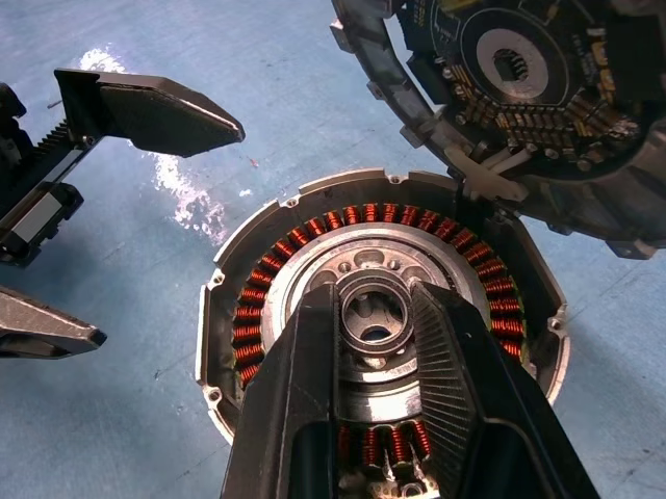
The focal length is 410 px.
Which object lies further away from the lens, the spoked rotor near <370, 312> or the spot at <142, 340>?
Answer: spot at <142, 340>
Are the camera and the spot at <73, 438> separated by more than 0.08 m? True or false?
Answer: True.
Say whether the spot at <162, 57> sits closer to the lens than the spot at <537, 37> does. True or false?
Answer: False.
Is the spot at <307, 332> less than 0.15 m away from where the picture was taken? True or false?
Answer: True.
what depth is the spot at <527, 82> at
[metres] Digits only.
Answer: 0.077
